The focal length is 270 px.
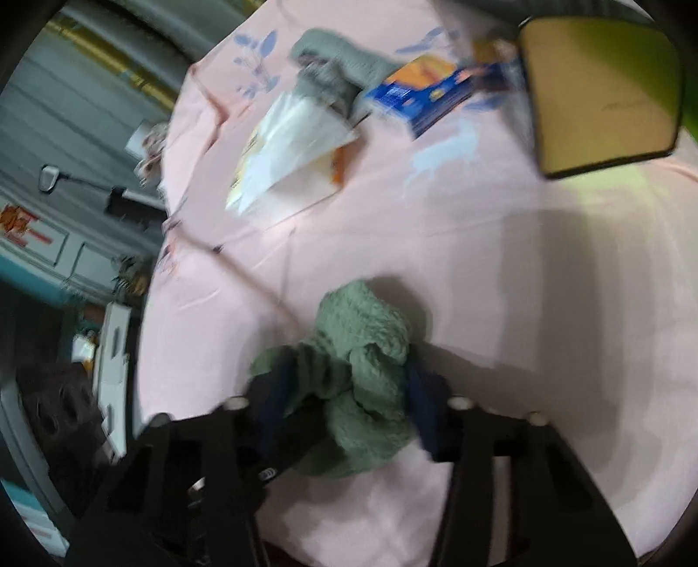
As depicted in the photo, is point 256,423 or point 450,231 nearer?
point 256,423

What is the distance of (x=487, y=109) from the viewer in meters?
0.14

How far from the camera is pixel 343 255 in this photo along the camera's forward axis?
165 millimetres

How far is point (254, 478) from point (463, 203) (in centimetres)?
16.2

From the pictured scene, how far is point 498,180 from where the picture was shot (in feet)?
0.41

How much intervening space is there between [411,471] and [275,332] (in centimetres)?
12.0

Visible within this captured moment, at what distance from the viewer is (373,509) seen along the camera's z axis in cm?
9.6

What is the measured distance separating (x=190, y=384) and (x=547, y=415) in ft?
0.90

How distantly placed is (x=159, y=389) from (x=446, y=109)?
0.42 m

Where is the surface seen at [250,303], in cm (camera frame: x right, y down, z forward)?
(-7.7, 1.4, 19.8)

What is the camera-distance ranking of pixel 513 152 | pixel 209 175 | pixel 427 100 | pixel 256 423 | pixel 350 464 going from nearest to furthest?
pixel 256 423, pixel 350 464, pixel 513 152, pixel 427 100, pixel 209 175

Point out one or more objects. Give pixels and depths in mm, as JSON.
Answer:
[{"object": "grey cloth", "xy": [336, 66], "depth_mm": 148}, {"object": "tissue pack", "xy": [288, 144], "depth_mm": 153}, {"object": "crumpled green cloth", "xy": [362, 319], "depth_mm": 114}]

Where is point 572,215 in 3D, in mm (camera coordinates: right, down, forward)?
(109, -34, 95)

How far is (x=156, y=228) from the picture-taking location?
1124 mm

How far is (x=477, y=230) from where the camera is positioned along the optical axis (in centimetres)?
12.3

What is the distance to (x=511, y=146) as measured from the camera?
0.12 meters

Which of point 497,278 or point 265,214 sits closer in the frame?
point 497,278

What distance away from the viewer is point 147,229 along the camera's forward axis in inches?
42.87
